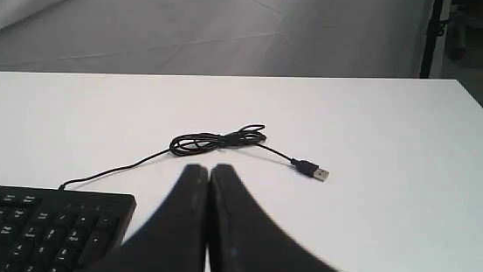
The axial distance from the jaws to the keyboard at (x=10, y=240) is 18.7 centimeters.
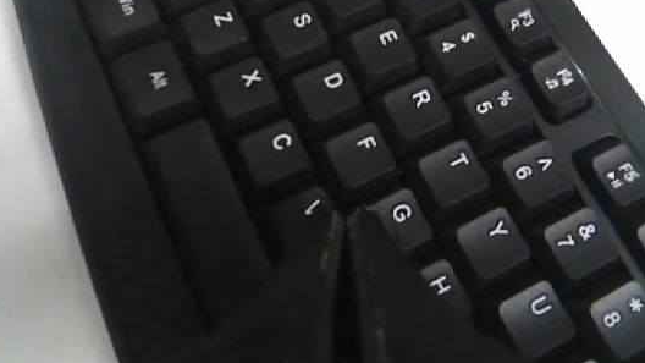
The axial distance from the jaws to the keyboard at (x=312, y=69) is 5.1 centimeters.
